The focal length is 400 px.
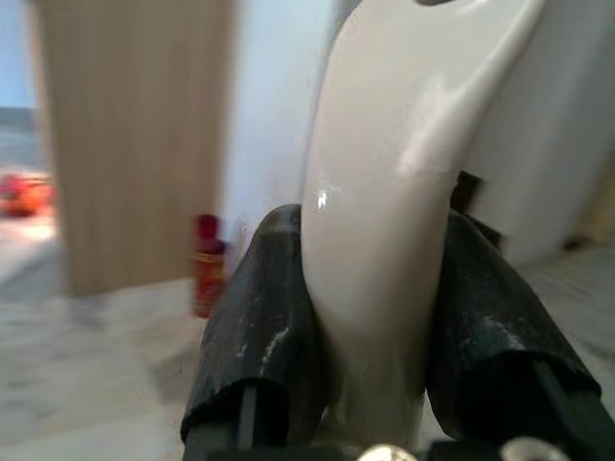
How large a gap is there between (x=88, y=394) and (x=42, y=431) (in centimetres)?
10.5

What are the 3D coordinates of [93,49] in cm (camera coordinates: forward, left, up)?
(95.1, 50.6, 42.9)

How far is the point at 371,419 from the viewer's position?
2.67 inches

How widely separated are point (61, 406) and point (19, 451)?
10.1cm

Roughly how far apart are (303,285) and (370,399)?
0.022 m

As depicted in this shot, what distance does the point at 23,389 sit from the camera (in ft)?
3.116

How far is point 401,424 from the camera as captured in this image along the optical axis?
69mm

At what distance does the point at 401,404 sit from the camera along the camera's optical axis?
0.222ft

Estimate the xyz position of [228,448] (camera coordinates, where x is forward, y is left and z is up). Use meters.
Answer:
(0.082, 0.016, -0.044)

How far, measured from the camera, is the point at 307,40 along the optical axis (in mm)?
858

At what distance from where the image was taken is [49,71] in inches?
36.71

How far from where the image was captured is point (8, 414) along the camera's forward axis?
0.903 m

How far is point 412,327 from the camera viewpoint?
61 mm

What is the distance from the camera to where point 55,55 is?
0.925 metres

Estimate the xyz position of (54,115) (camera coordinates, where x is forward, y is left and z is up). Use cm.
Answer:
(97.3, 61.1, 27.7)

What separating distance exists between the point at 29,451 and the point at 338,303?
1086mm

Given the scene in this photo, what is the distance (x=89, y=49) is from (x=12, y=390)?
32.12 inches
